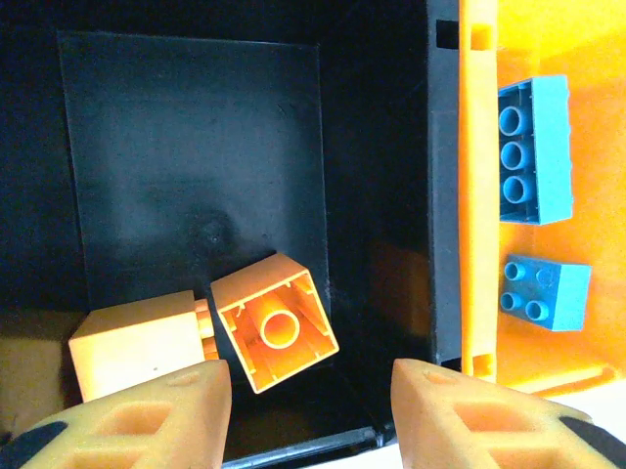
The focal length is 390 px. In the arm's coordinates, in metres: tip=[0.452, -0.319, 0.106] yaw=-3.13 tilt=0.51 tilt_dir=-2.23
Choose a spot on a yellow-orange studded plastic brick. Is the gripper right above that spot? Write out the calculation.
Yellow-orange studded plastic brick: at (274, 322)
Spot straight below the gripper: (272, 335)
Offset right in the picture ≈ 0.002 m
Offset up in the picture ≈ 0.003 m
Picture right, in the arm's axes = (cos(yaw), sin(yaw)) = (cos(-3.13), sin(-3.13)) = (-1.000, -0.012)
Picture up, in the arm's axes = (-sin(yaw), cos(yaw)) = (0.012, -1.000)
Move = offset right * picture right + offset up * picture up = 0.002 * (-1.000, -0.012) + 0.003 * (0.012, -1.000) = (-0.002, -0.003) m
Goal = tip + move = (0.452, -0.319) + (-0.002, -0.003) = (0.450, -0.322) m
Distance to move = sqrt((-0.002)^2 + (-0.003)^2) = 0.004 m
Lined up (within 0.02 m)? 0.004 < 0.02, so yes
